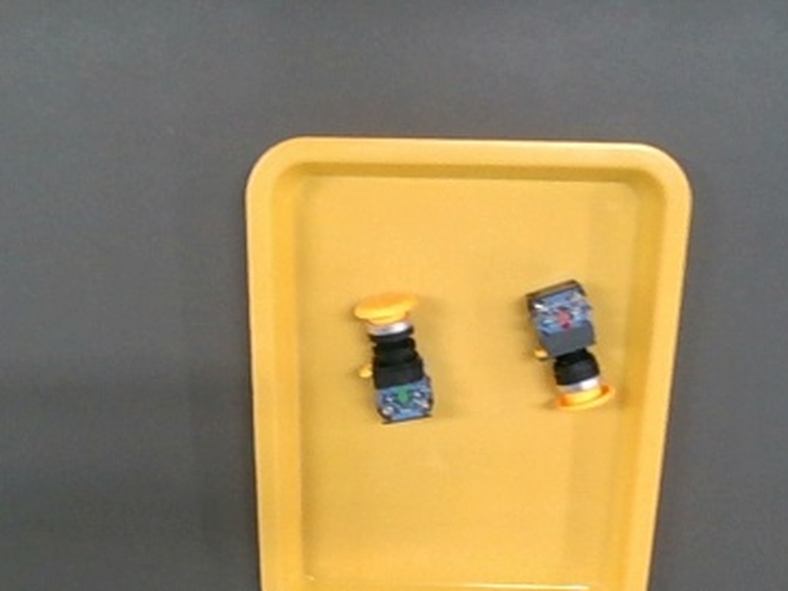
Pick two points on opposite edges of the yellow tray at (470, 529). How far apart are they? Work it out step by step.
Actual size ≈ 27.0 cm
Edges: (252, 383), (671, 393)
Size in the image = √((671 − 252)² + (393 − 383)²) = 419 px
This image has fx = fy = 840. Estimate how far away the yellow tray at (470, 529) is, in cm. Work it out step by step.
Depth = focal length × actual size ÷ size in the image = 840 × 27.0 ÷ 419 = 54.1 cm
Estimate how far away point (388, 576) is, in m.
0.612
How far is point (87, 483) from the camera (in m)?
0.597
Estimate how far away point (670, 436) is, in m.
0.571
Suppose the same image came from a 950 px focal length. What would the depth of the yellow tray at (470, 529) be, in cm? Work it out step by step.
Depth = focal length × actual size ÷ size in the image = 950 × 27.0 ÷ 419 = 61.2 cm
